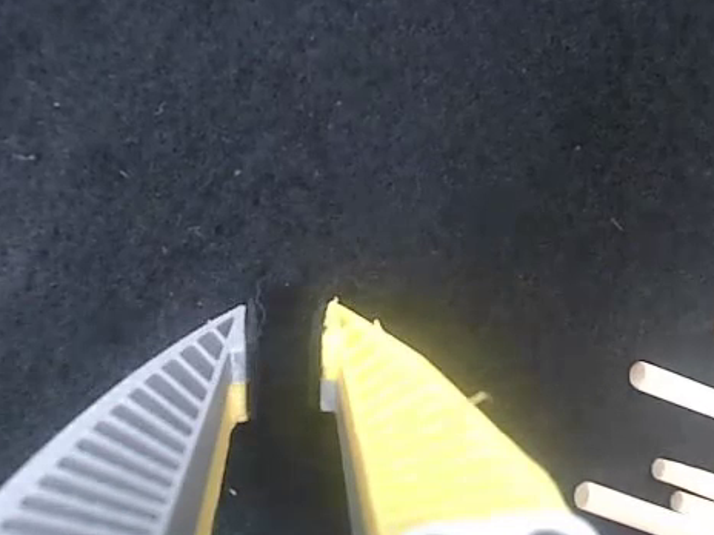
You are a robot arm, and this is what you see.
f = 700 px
Query: With the spot at pixel (173, 457) as zero, what's the depth of the spot at pixel (503, 83)?
Result: approximately 4 centimeters
Query: Estimate how far the spot at pixel (503, 83) lies from the spot at pixel (682, 63) in the physical scene.
Result: approximately 4 centimeters
Query: What's the depth to the spot at pixel (691, 23)?
Result: approximately 14 centimeters
